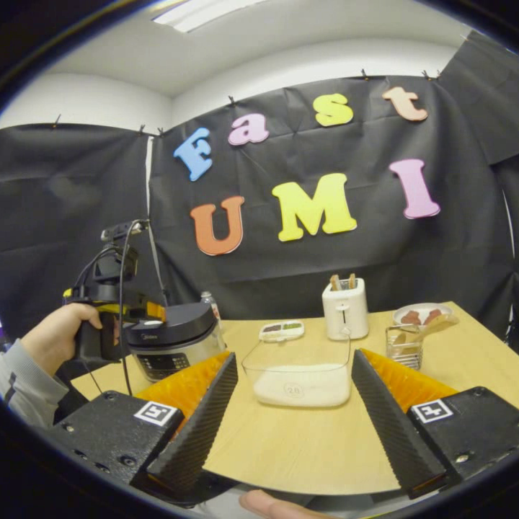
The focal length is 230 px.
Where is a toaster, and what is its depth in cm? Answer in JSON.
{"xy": [345, 309], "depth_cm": 63.8}
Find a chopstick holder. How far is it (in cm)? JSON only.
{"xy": [404, 347], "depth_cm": 39.7}
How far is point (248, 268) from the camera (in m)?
1.094
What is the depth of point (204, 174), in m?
1.108
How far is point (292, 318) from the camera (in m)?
1.062
